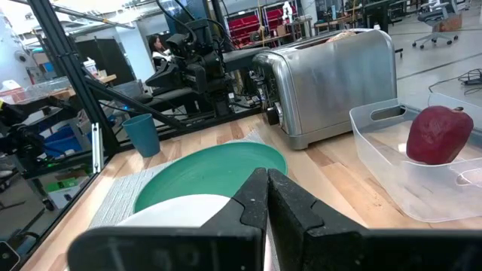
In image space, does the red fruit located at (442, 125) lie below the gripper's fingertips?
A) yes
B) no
B) no
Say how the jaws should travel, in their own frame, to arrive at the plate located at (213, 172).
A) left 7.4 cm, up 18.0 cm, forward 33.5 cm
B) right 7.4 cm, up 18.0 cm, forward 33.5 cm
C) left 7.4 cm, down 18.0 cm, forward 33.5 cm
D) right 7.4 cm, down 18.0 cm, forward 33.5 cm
C) left 7.4 cm, down 18.0 cm, forward 33.5 cm
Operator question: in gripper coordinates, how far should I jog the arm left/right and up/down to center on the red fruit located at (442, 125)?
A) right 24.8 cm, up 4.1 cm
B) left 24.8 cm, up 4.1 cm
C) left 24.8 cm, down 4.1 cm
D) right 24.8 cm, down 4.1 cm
D) right 24.8 cm, down 4.1 cm
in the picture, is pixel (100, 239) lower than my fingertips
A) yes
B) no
A) yes
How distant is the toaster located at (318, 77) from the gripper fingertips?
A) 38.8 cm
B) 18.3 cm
A) 38.8 cm
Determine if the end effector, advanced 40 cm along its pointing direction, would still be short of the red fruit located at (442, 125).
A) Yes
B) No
B) No
